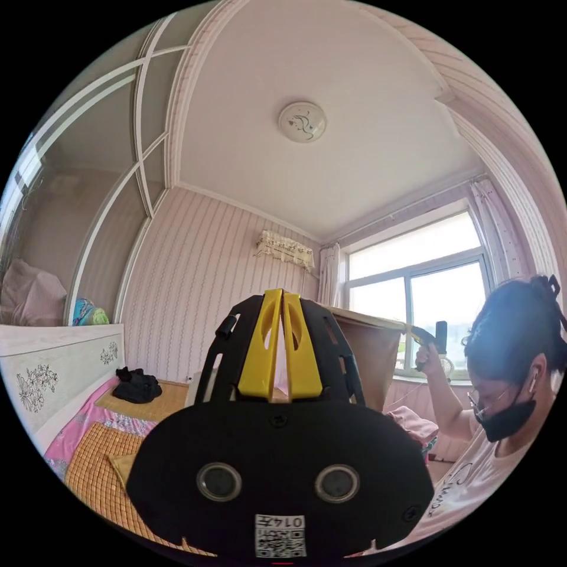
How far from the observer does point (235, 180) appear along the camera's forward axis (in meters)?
2.02

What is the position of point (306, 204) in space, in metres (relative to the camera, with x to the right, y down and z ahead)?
(0.335, -1.356, 2.438)

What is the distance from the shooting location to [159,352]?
167.6 centimetres

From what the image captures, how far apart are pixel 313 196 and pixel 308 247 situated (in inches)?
43.61

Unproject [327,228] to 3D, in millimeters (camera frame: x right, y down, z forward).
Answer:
(798, -1167, 3004)

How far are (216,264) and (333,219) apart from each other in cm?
209.2

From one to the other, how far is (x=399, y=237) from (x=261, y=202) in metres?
2.40

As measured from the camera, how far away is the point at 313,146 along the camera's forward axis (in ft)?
4.72

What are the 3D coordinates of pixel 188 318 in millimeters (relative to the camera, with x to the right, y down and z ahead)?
(-1281, 383, 1947)

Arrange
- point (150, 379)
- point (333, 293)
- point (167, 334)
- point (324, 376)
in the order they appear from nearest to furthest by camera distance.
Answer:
point (324, 376), point (150, 379), point (167, 334), point (333, 293)

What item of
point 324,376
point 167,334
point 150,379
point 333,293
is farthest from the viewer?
point 333,293

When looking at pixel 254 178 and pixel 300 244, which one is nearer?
pixel 254 178

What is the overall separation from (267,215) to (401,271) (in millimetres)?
2428

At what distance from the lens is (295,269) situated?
9.675 ft

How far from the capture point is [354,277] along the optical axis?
3039 millimetres

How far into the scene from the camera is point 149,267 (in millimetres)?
1734

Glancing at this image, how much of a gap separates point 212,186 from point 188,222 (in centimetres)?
66.9

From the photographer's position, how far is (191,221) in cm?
208.1

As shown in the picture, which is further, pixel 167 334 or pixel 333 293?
pixel 333 293

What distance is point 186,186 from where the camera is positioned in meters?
2.04

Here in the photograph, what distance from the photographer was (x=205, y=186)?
2114mm

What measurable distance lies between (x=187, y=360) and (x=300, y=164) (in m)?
2.89

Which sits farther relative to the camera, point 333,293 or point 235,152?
point 333,293
